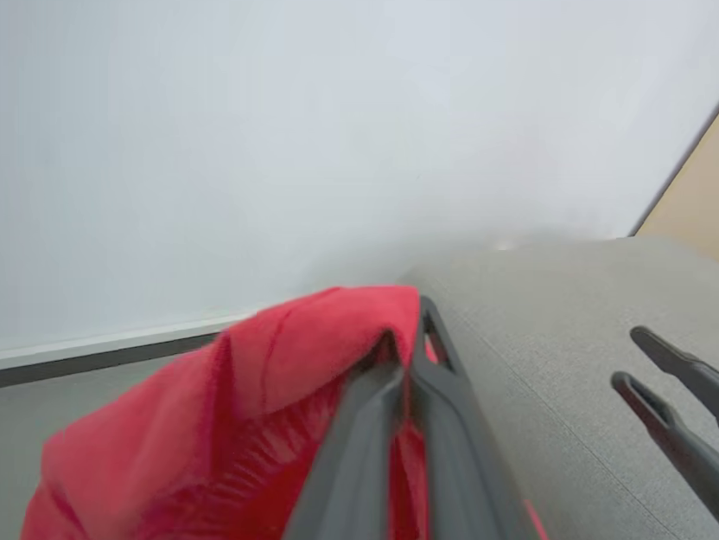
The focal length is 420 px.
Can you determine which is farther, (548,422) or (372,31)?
(372,31)

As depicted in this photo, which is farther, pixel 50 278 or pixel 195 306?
pixel 195 306

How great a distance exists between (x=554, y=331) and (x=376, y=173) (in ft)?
1.39

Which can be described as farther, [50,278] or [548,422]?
[50,278]

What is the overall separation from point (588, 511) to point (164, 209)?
26.20 inches

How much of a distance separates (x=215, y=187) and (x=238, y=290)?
0.21 meters

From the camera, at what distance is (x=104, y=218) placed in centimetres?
59.8

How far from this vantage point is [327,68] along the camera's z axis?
633 mm

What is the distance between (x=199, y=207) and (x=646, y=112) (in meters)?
1.26

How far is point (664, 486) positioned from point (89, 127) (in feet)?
2.55

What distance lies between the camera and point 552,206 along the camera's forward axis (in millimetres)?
1201

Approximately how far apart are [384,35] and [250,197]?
32.7 centimetres

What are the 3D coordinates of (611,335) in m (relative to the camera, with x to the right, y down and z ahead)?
(0.377, 0.098, 0.596)

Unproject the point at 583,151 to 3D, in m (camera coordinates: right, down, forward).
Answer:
(0.622, -0.330, 1.116)

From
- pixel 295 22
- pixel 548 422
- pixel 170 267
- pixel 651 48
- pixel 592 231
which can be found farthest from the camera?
pixel 592 231

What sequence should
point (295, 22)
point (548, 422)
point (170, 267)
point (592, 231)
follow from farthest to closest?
point (592, 231)
point (170, 267)
point (295, 22)
point (548, 422)

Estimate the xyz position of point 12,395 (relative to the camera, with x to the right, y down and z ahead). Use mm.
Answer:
(-530, 193, 670)

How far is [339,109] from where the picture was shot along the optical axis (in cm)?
68.0

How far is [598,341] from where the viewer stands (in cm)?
58.2

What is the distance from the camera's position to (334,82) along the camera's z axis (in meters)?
0.65

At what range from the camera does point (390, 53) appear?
66.7cm

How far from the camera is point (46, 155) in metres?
0.52

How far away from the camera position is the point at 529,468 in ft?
1.54
